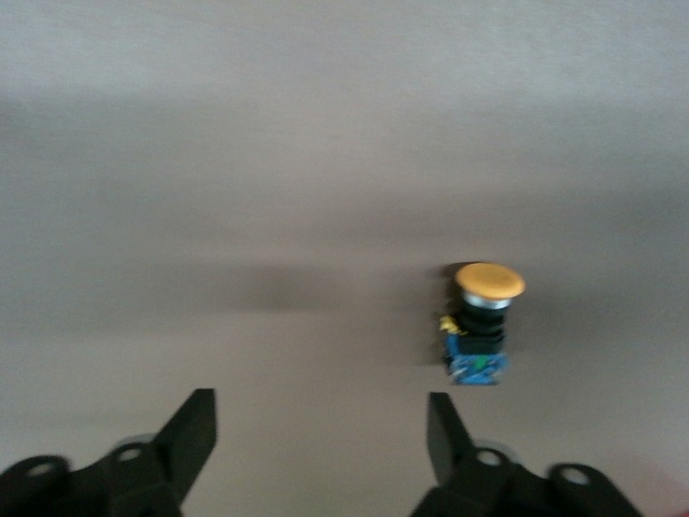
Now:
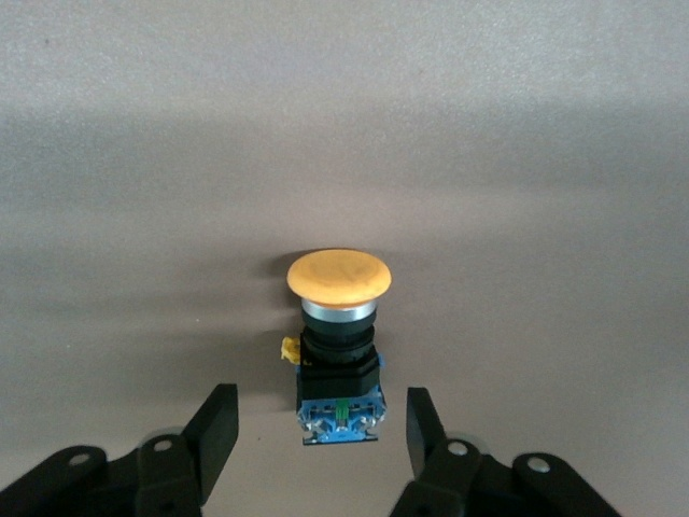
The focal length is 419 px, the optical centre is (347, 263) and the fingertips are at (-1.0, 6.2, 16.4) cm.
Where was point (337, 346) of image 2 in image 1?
[482, 323]
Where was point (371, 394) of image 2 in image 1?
[498, 355]
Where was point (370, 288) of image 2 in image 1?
[510, 290]
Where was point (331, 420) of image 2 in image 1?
[471, 369]
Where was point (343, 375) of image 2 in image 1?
[484, 341]
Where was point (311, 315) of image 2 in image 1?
[469, 303]
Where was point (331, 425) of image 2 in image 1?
[470, 373]
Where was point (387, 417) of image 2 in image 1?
[507, 369]
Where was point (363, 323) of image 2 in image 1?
[501, 311]
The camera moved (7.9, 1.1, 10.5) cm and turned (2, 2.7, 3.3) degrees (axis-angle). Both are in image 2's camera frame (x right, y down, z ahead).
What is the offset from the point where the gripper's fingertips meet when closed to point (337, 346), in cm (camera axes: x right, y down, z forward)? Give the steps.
Same point in image 1: (482, 323)
Lens distortion: small
Without the rotation = (482, 323) rotated by (-2, -2.7, -3.3) degrees = (465, 330)
Parallax in x = 465 - 337 = 128 px
Pixels from centre = 465 - 347 = 118 px
Depth = (focal length · move right - pixels from centre · move ahead) / parallax = (419 · 7.9 - 118 · 10.5) / 128 = (3310.1 - 1239) / 128 = 2071.1 / 128 = 16.2 cm
Right of the camera = (x - centre x) · depth / focal length = (337 - 347) · 16.2 / 419 = -0.4 cm
Down from the camera = (y - centre y) · depth / focal length = (346 - 263) · 16.2 / 419 = 3.2 cm
Offset = (right, down, depth) - fingertips = (-0.4, 3.2, 16.2) - (-1.0, 6.2, 16.4) = (0.6, -3.0, -0.2) cm
Would the fingertips close on that exact spot? no
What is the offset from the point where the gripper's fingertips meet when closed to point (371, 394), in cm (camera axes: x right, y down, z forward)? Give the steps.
Same point in image 1: (498, 355)
Lens distortion: small
Without the rotation = (498, 355) rotated by (-2, -2.7, -3.3) degrees = (483, 361)
Parallax in x = 483 - 371 = 112 px
Pixels from centre = 483 - 347 = 136 px
Depth = (focal length · move right - pixels from centre · move ahead) / parallax = (419 · 7.9 - 136 · 10.5) / 112 = (3310.1 - 1428) / 112 = 1882.1 / 112 = 16.8 cm
Right of the camera = (x - centre x) · depth / focal length = (371 - 347) · 16.8 / 419 = 1.0 cm
Down from the camera = (y - centre y) · depth / focal length = (394 - 263) · 16.8 / 419 = 5.3 cm
Offset = (right, down, depth) - fingertips = (1.0, 5.3, 16.8) - (-1.0, 6.2, 16.4) = (2.0, -0.9, 0.4) cm
Would the fingertips close on that exact spot? maybe
